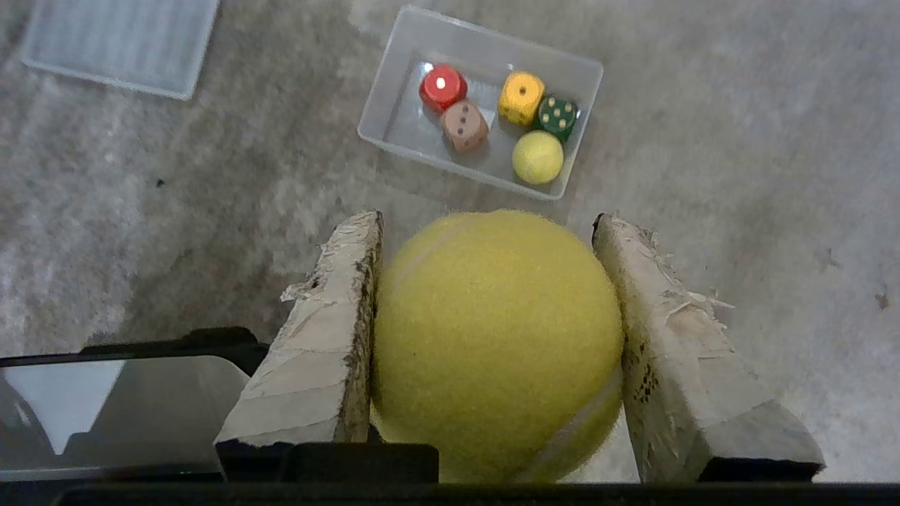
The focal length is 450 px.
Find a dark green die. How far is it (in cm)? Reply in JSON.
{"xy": [557, 117], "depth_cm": 56.1}
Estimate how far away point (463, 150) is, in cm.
59.9
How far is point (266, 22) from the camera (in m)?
0.649
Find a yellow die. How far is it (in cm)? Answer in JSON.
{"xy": [521, 97], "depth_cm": 56.7}
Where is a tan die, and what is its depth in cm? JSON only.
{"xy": [465, 125], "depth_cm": 57.0}
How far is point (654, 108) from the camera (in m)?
0.607
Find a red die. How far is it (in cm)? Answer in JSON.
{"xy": [443, 87], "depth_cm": 57.4}
